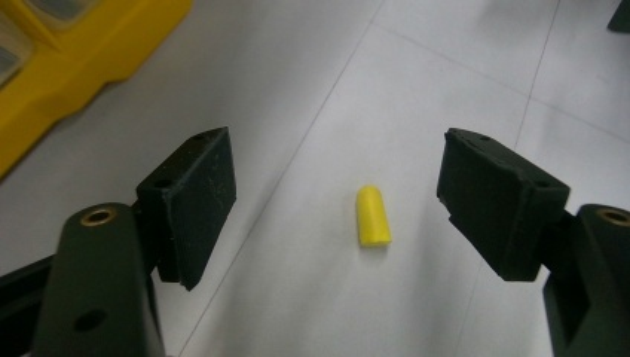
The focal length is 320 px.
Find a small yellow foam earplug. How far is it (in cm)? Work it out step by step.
Position in the image: (375, 235)
Endpoints: (369, 186), (376, 246)
Span in the image = √((376 - 369)² + (246 - 186)²) = 60 px
Physical span ≈ 2.4 cm
Distance = focal length · physical span / span in the image = 320 · 2.4 / 60 = 12.8 cm
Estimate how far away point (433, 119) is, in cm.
15.5
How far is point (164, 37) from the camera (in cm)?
15.3
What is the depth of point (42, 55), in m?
0.119
